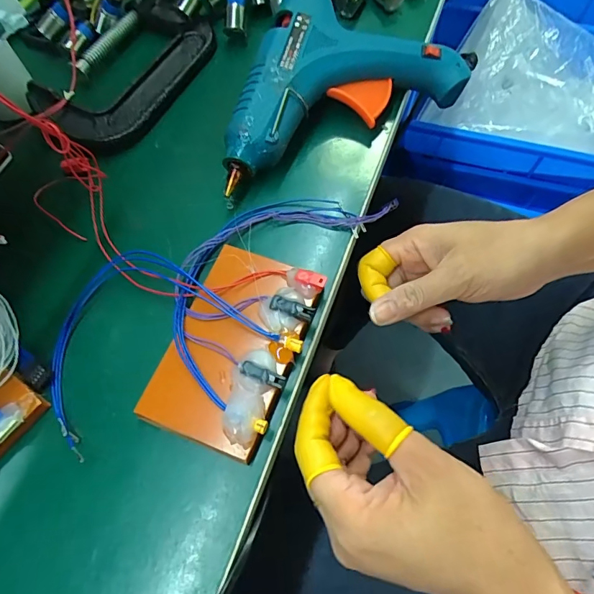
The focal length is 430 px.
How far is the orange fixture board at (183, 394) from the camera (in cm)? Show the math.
Edge pixels: (267, 257), (189, 438)
Actual size ≈ 11.7 cm
Size in pixels = √((267 − 189)² + (438 − 257)²) = 197 px
Depth = focal length × actual size ÷ size in pixels = 430 × 11.7 ÷ 197 = 25.5 cm
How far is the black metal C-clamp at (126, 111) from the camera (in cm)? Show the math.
Edge pixels: (30, 109), (216, 43)
Actual size ≈ 16.9 cm
Size in pixels = √((216 − 30)² + (109 − 43)²) = 197 px
Depth = focal length × actual size ÷ size in pixels = 430 × 16.9 ÷ 197 = 36.9 cm
